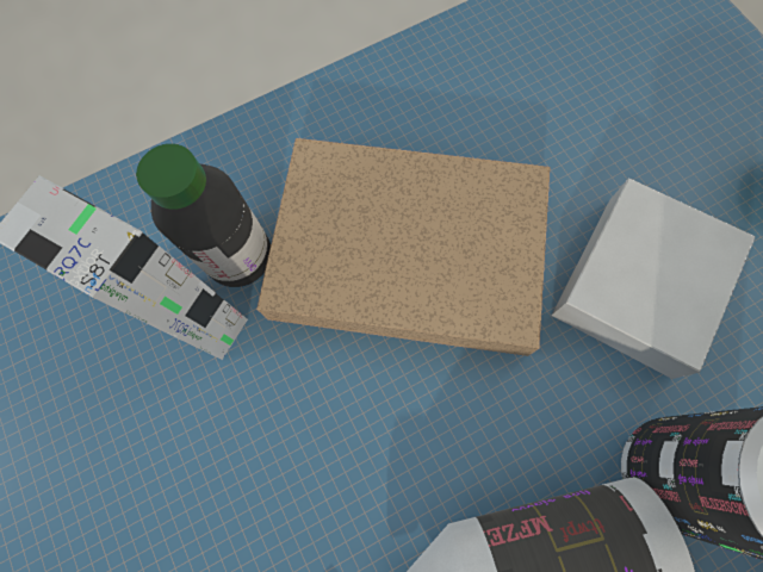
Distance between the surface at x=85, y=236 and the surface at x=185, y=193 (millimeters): 58
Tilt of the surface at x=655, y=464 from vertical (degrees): 0
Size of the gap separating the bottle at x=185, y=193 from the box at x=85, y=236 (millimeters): 12
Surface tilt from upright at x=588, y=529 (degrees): 55
